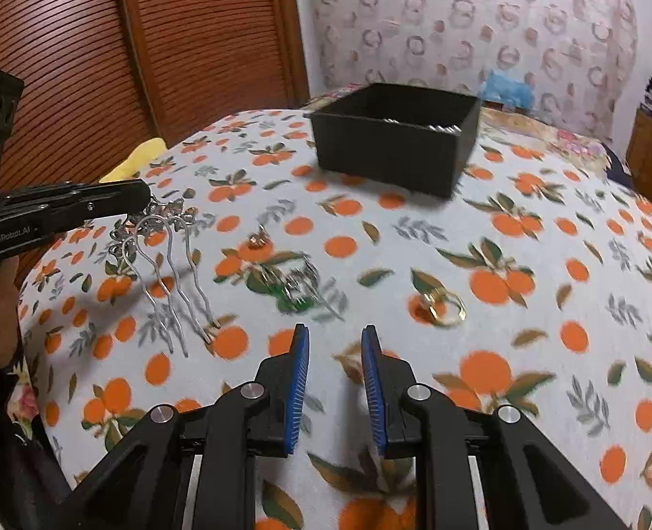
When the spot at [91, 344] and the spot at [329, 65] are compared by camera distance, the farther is the spot at [329, 65].
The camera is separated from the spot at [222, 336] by sixteen centimetres.
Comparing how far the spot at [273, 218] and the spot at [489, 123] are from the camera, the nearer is the spot at [273, 218].
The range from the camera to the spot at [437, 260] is eighteen centimetres.
